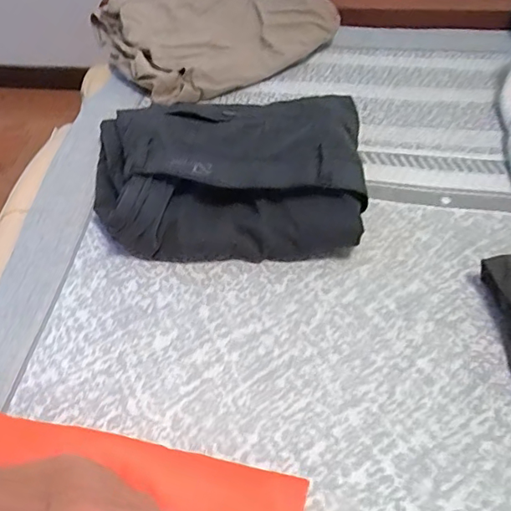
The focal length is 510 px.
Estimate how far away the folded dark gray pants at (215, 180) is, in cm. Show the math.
Edge pixels: (94, 190), (364, 177)
Physical size ≈ 25.8 cm
Size in the image = sqrt((364 - 94)^2 + (190 - 177)^2) = 270 px
Distance from the camera = focal length * physical size / size in the image = 510 * 25.8 / 270 = 48.7 cm
